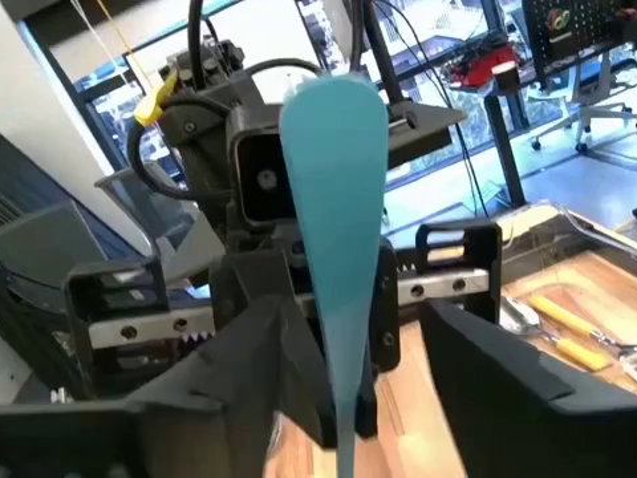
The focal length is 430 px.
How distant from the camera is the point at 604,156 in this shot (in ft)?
8.967

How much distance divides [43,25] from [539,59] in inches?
129.51

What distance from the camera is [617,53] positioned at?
2754mm

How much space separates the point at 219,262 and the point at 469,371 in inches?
4.22

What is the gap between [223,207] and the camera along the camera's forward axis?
0.251 metres

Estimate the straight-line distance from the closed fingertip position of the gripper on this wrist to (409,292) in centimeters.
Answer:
8.8

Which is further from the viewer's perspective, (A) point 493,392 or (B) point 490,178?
(B) point 490,178

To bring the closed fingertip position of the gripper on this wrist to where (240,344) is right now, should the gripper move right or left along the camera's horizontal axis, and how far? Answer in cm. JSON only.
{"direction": "left", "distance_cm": 2.5}

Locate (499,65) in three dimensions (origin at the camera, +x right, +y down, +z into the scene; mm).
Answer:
(899, -858, 2112)

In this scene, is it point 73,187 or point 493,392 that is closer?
point 493,392

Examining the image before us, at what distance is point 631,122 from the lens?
2.957m

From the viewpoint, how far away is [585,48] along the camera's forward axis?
6.211ft

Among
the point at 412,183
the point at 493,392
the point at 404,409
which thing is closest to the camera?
the point at 493,392

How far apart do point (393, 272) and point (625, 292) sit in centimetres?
43.1

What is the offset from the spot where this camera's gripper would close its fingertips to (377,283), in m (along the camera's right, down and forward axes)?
(0.011, -0.001, 0.059)

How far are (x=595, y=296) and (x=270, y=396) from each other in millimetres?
512

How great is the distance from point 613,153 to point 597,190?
0.516 m

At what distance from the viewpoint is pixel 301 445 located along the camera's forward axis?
46.9cm

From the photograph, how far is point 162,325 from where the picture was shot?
0.173m

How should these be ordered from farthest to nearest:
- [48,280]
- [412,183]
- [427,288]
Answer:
1. [412,183]
2. [48,280]
3. [427,288]

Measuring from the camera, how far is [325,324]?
0.322 feet

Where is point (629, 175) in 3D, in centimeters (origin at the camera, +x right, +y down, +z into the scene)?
(176.3, -35.6, 239.6)

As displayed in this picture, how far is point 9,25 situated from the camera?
2.883m

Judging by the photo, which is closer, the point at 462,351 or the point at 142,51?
the point at 462,351

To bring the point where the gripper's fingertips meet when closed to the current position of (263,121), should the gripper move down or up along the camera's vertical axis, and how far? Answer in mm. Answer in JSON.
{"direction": "up", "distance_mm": 70}

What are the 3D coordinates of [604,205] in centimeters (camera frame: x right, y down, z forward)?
(150.5, -17.7, 223.1)

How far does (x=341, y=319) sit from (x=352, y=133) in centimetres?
4.2
